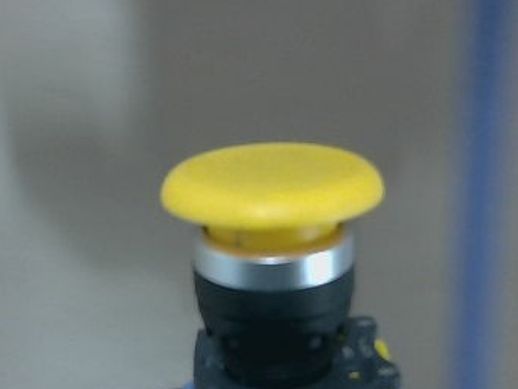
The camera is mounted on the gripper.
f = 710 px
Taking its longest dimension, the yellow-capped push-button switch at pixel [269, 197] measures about 4.4 cm.
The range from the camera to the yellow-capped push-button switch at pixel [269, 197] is 13.4 cm.
